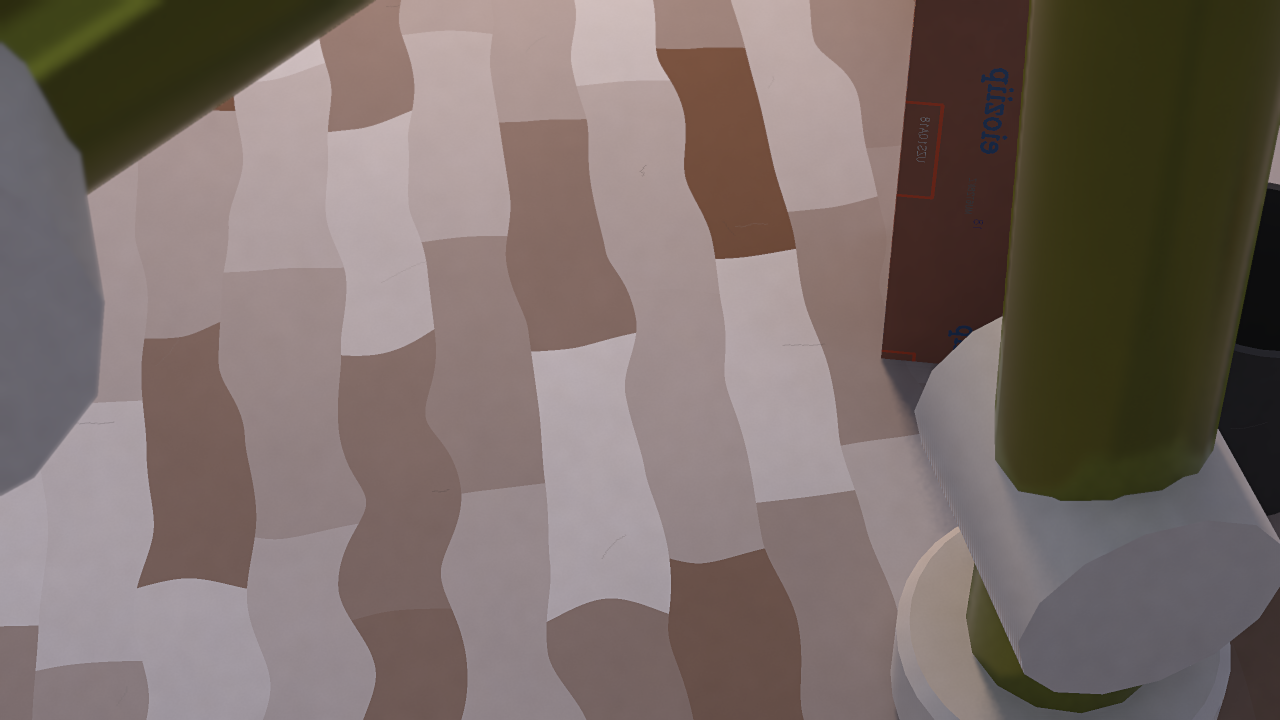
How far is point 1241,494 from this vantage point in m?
0.67

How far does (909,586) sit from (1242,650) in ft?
0.39

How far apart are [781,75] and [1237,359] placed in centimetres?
27.9

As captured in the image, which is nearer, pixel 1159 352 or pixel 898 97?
pixel 1159 352

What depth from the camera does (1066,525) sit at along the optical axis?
657mm

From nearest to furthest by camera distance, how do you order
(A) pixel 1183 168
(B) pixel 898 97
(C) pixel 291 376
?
(A) pixel 1183 168 → (C) pixel 291 376 → (B) pixel 898 97

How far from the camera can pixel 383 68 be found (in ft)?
3.25

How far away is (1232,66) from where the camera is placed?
53.2 cm

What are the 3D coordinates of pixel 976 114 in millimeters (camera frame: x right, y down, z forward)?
(111, -81, 781)

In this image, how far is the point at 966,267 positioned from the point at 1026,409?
0.648 ft

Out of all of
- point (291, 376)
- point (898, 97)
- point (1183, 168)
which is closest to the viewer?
point (1183, 168)

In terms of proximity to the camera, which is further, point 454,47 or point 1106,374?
point 454,47

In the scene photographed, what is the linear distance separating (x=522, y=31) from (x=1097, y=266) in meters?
0.46

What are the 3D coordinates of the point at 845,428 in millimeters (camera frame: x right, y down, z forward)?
(75, 25, 860)

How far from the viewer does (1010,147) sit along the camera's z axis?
2.594 feet

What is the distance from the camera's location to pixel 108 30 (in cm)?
31.8

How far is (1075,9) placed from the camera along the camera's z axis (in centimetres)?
53.3

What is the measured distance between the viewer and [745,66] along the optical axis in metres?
0.99

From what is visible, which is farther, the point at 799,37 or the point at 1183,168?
the point at 799,37

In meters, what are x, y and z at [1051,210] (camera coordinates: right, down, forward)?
(0.102, -0.037, 0.584)

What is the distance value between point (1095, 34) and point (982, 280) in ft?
1.02

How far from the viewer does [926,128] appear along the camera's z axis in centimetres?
78.9

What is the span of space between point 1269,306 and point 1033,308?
270mm
